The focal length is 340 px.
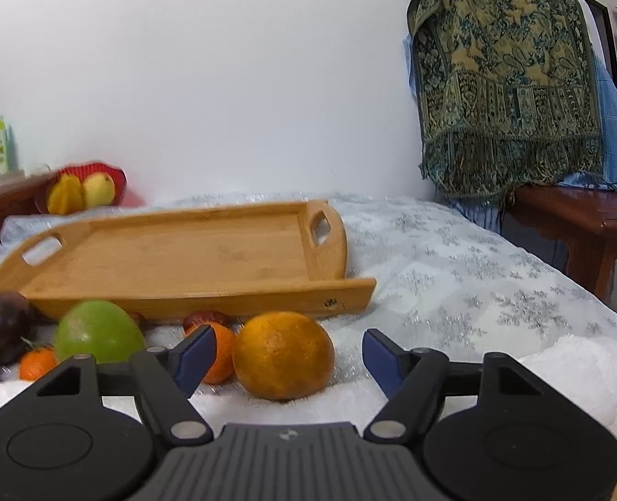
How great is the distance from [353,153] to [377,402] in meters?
0.70

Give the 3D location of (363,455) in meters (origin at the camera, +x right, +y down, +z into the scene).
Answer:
(0.010, 0.035, 0.050)

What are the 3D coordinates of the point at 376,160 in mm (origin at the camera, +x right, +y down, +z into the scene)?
(161, -212, 779)

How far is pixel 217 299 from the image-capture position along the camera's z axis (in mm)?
217

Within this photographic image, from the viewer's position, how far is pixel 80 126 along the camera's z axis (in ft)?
2.27

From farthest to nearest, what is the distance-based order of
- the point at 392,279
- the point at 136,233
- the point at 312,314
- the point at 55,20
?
1. the point at 55,20
2. the point at 136,233
3. the point at 392,279
4. the point at 312,314

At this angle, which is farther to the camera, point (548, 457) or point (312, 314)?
point (312, 314)

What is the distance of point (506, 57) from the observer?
0.62 meters

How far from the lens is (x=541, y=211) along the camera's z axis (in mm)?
534

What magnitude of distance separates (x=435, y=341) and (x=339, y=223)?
139mm

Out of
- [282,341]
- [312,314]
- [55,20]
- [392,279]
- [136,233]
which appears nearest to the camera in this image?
[282,341]

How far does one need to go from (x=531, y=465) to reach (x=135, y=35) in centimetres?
93.7

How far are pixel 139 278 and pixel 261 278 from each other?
11.6 cm

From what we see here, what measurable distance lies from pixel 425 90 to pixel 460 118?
0.14 metres

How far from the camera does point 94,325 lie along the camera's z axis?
0.15 metres

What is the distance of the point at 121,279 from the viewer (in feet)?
0.92

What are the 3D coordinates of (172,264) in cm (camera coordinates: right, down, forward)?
(-13.0, 1.3, 30.9)

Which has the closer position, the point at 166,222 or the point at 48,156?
the point at 166,222

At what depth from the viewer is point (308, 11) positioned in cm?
65.4

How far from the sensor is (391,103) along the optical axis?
29.03 inches

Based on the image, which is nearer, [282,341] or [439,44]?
[282,341]

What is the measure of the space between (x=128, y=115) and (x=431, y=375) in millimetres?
854

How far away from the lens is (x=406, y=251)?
13.39 inches
